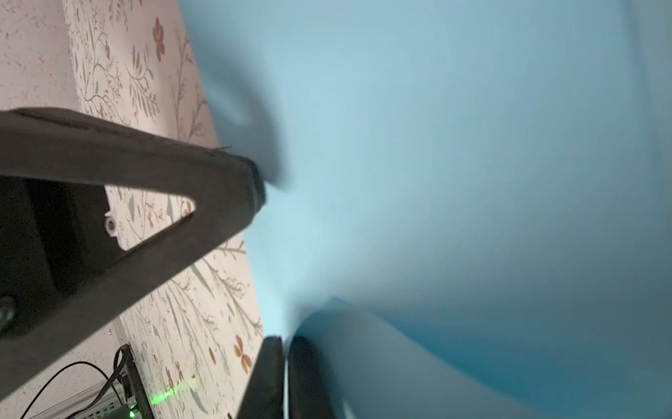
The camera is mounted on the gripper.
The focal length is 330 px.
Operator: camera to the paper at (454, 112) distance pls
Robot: around 50 millimeters
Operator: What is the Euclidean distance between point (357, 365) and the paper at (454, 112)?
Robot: around 61 millimeters
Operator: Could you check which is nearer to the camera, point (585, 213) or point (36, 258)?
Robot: point (585, 213)
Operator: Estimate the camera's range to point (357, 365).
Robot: around 85 millimeters
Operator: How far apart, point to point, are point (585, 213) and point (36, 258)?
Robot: around 114 millimeters
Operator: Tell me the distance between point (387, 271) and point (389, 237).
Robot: around 7 millimeters
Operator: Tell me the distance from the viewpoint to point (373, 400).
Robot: around 85 millimeters
